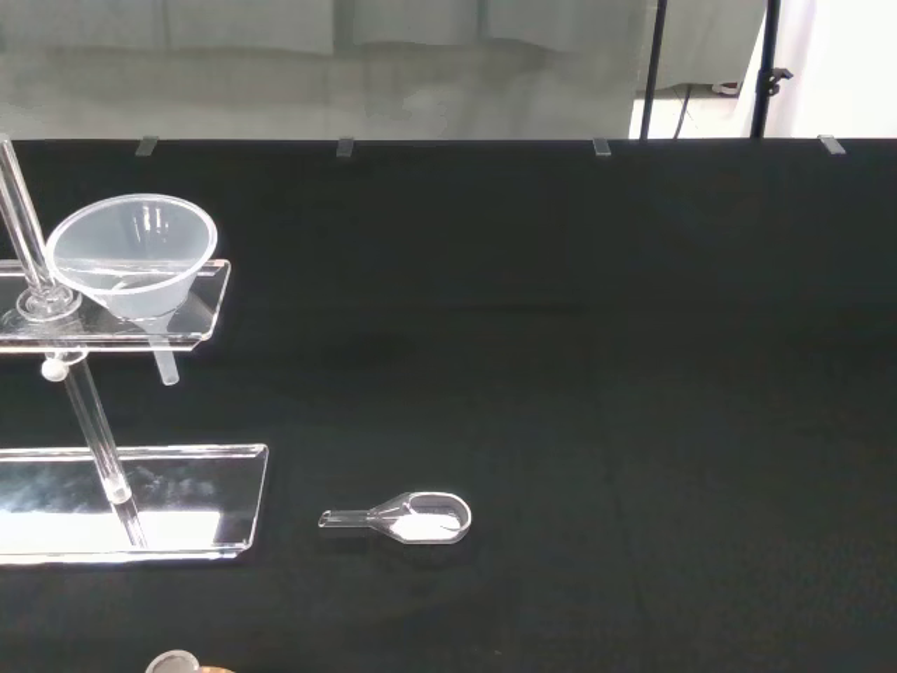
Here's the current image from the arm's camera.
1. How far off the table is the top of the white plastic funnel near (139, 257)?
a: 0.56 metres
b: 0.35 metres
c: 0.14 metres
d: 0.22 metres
d: 0.22 metres
